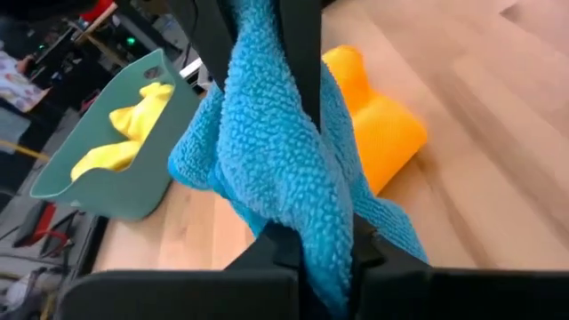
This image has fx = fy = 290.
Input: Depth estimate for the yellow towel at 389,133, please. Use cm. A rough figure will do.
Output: The yellow towel at 389,133 sits 24 cm from the camera.
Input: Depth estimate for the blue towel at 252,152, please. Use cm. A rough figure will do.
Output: The blue towel at 252,152 sits 8 cm from the camera.
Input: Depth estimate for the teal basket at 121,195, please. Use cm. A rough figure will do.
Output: The teal basket at 121,195 sits 40 cm from the camera.
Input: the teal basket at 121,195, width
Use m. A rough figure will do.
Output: Side to side, the width of the teal basket at 121,195 is about 0.25 m.
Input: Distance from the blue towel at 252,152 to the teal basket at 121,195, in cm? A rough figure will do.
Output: Measured in 3D, the distance from the teal basket at 121,195 to the blue towel at 252,152 is 39 cm.
